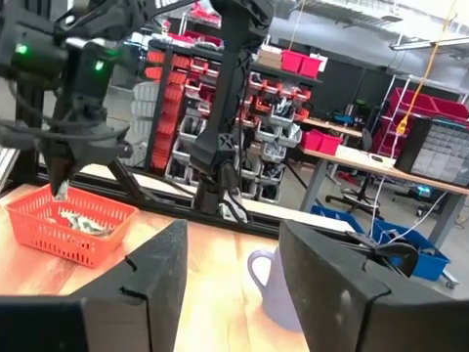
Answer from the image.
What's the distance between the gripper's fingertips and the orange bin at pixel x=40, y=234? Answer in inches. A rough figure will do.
about 15 in

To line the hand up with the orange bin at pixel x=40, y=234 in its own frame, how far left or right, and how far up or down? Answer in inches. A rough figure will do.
left by 9 in, then down by 6 in

